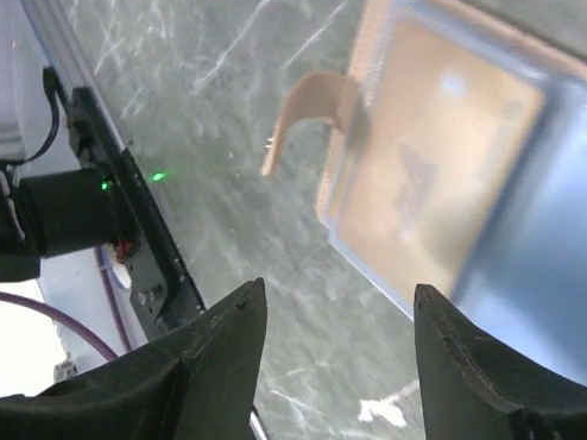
### After a 2 centimetres push forward along its pointing axis, is the end effector still shy of the tan rectangular leather-look card holder located at (434, 105)?
Yes

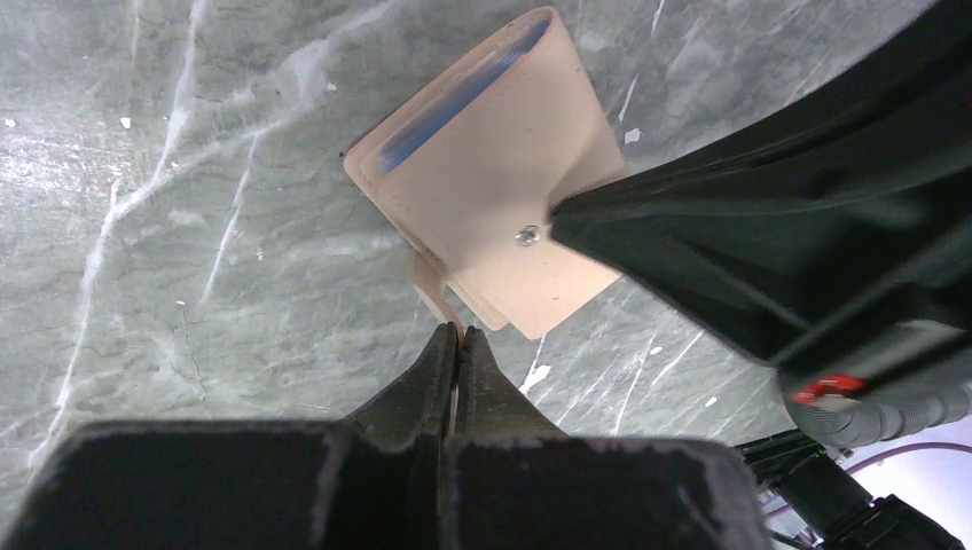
### After a 7.5 centimetres push forward along its pointing axis, is the end effector still shy of the tan card holder located at (498, 142)?
No

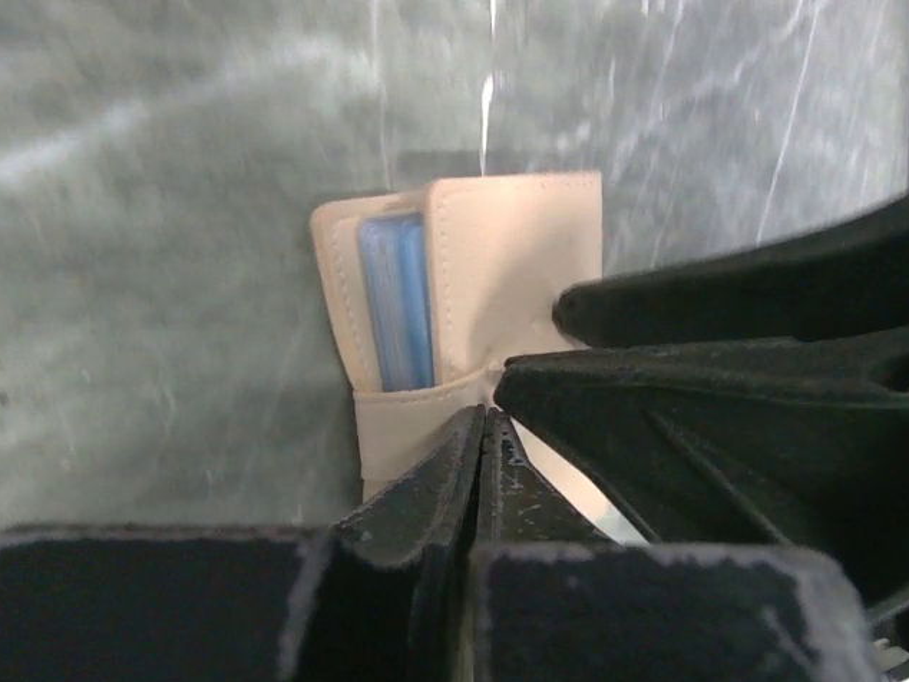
### After a 2 centimetres push forward along its pointing axis, is the end effector still shy of the tan rectangular leather-look card holder located at (509, 225)?
Yes

